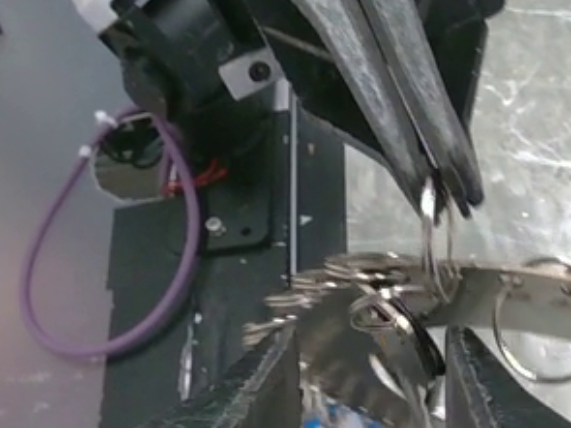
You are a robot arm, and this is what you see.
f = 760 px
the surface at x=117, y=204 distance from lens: 56.7 cm
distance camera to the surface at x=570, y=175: 48.3 cm
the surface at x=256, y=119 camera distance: 54.6 cm
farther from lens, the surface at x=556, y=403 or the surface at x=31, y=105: the surface at x=31, y=105
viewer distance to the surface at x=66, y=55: 66.8 cm
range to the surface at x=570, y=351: 42.0 cm
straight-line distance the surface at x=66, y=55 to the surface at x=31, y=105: 5.4 cm
